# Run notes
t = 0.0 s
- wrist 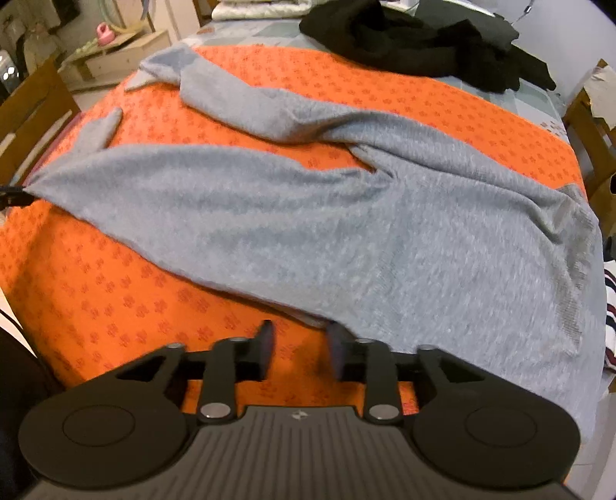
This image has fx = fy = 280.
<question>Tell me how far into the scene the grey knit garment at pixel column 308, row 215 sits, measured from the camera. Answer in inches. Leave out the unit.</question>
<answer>8.6</answer>
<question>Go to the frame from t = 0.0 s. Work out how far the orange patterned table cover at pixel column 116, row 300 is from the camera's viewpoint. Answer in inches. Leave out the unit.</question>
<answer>8.1</answer>
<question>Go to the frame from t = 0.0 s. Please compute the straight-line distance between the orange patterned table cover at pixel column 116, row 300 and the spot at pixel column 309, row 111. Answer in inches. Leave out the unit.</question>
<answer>9.8</answer>
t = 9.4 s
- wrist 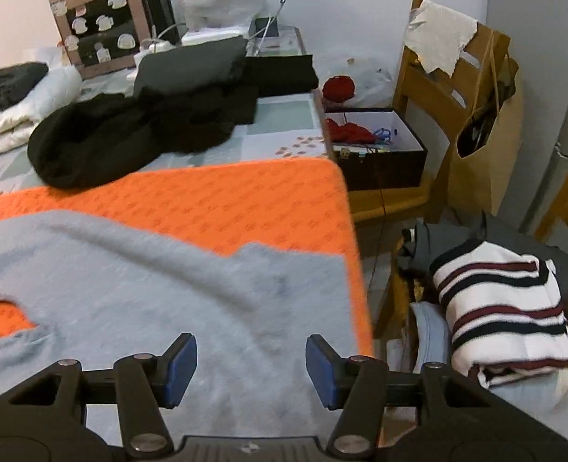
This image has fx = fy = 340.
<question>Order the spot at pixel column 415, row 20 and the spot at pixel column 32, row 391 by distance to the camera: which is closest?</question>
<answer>spot at pixel column 32, row 391</answer>
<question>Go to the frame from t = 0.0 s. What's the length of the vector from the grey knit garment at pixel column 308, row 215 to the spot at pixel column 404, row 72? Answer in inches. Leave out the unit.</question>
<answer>11.2</answer>
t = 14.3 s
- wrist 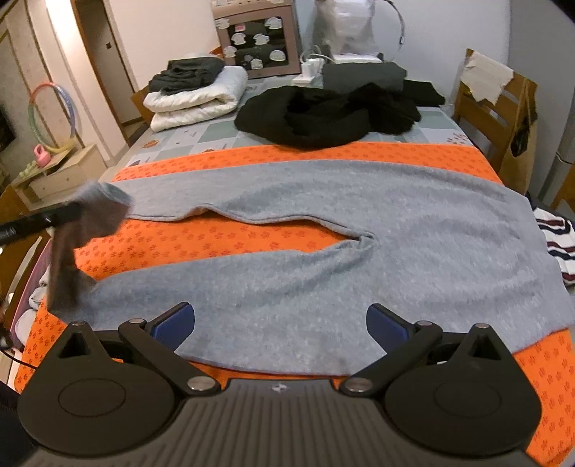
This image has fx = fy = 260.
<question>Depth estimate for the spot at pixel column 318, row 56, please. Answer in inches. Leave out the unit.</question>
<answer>25.7</answer>
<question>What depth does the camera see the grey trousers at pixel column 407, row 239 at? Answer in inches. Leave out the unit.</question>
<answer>11.3</answer>
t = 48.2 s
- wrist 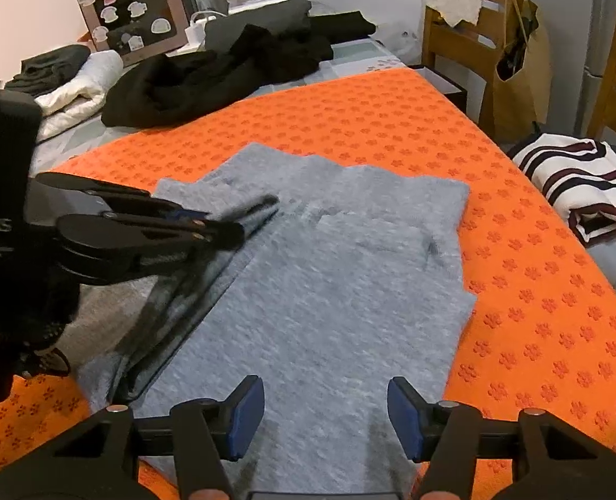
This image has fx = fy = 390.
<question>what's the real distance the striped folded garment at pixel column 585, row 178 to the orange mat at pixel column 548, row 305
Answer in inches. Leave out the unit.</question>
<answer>16.9</answer>
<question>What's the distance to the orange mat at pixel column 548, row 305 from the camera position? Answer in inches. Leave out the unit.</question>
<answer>9.0</answer>
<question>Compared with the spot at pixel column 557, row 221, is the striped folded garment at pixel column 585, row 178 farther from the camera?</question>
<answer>yes</answer>
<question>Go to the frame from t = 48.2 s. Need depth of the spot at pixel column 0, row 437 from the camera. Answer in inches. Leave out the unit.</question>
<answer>8.8</answer>
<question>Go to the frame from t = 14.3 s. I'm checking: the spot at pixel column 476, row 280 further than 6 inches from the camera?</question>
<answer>yes</answer>
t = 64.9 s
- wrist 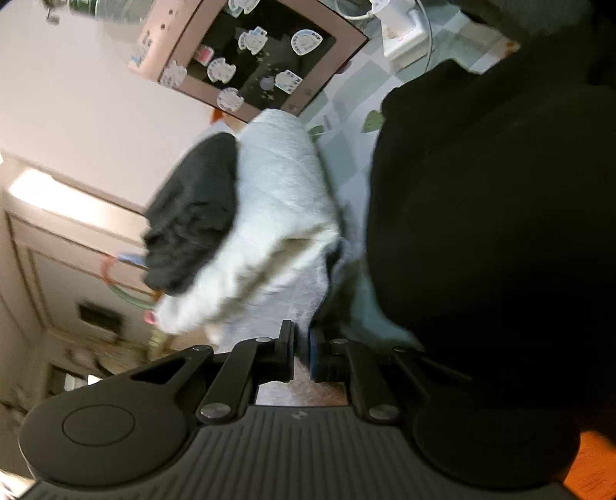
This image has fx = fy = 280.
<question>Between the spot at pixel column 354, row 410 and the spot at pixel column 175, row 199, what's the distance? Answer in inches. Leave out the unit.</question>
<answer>10.2</answer>
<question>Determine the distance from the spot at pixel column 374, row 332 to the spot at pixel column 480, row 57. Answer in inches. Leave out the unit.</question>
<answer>10.2</answer>
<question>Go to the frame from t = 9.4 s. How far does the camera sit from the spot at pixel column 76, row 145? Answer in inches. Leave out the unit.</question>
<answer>16.7</answer>
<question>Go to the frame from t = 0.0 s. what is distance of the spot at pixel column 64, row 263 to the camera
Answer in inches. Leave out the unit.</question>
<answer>9.0</answer>
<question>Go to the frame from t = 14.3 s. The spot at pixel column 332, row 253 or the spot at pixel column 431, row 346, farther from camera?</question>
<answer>spot at pixel column 332, row 253</answer>
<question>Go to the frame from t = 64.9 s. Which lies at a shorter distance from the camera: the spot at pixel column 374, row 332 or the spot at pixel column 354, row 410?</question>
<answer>spot at pixel column 354, row 410</answer>
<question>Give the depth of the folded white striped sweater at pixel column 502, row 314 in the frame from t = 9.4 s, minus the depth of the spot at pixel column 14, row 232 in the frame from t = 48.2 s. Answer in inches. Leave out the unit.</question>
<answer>10.0</answer>
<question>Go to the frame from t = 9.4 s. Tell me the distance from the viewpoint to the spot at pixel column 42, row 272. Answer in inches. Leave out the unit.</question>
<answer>12.0</answer>
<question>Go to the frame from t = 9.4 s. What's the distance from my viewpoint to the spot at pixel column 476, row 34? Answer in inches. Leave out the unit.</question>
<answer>25.3</answer>
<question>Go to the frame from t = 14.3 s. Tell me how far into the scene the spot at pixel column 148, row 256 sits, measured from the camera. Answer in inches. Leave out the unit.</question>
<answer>13.6</answer>
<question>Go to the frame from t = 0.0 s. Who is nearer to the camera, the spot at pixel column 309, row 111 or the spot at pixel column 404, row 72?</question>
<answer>spot at pixel column 309, row 111</answer>
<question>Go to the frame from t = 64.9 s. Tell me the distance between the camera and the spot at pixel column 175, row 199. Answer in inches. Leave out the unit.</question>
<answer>10.2</answer>
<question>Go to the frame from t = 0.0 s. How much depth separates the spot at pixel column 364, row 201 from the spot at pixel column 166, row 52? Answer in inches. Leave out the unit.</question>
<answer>4.5</answer>
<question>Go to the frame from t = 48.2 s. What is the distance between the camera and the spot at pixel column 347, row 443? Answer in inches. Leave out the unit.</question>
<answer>6.9</answer>
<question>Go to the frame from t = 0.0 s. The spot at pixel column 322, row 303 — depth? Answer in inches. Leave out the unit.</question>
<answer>7.4</answer>
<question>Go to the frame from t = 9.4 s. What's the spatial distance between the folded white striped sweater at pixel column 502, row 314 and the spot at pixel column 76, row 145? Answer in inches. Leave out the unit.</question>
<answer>25.2</answer>
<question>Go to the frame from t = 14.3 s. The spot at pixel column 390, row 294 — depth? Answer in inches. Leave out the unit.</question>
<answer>9.8</answer>
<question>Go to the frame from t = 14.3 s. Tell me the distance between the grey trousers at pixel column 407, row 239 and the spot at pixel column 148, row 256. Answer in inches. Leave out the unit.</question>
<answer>13.3</answer>
